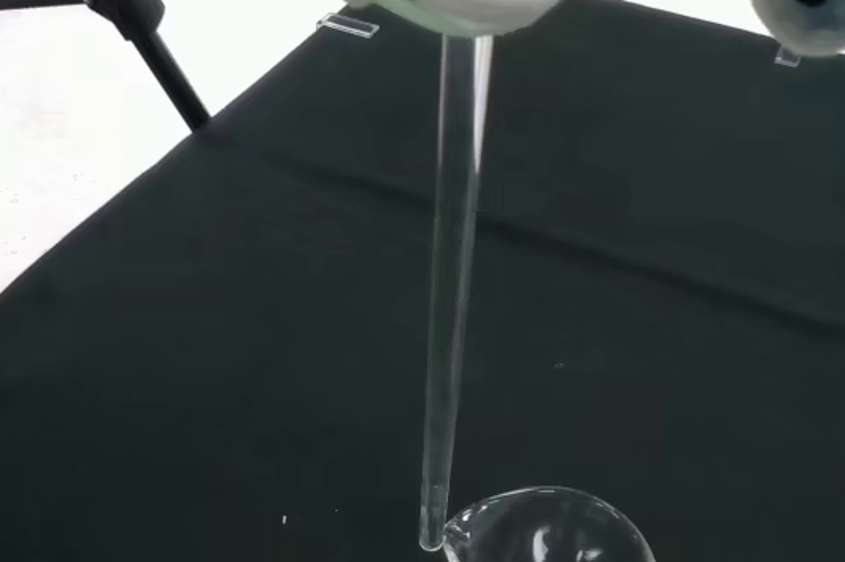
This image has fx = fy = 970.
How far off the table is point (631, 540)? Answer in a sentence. Relative to the table, the height of point (631, 540) is 9.5 centimeters.
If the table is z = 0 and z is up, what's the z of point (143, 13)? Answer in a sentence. Measured up from the table, point (143, 13) is at 7.3 centimeters.
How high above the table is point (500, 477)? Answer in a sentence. Point (500, 477) is 0.0 centimeters above the table.
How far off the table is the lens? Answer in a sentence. The camera is 37.4 centimeters above the table.
